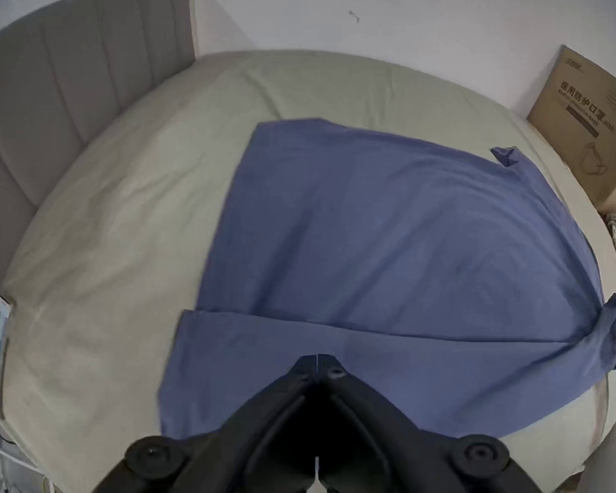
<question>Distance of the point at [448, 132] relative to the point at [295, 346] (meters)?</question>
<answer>0.465</answer>
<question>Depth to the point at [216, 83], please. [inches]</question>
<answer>17.6</answer>
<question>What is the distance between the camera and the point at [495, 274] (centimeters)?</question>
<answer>19.5</answer>
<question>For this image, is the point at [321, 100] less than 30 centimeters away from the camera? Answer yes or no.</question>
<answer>no</answer>
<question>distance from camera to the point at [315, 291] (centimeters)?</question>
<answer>18.4</answer>
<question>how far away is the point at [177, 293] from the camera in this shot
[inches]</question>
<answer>6.9</answer>
